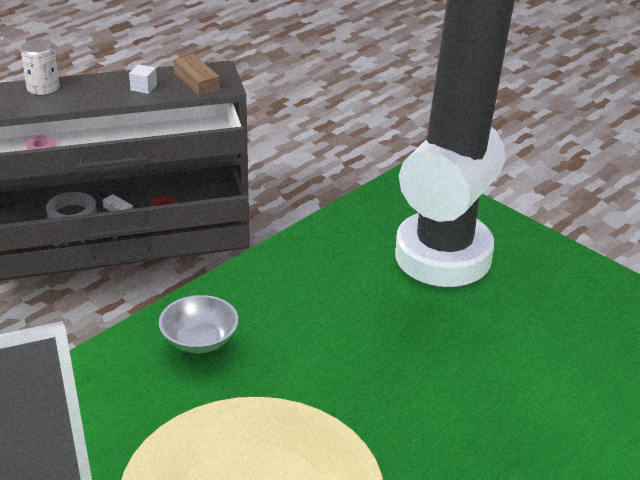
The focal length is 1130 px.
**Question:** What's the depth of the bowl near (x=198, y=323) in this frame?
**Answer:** 1.22 meters

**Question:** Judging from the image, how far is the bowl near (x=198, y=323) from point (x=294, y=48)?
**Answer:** 2.67 meters

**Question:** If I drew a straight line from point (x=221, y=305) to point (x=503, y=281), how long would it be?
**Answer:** 0.33 meters

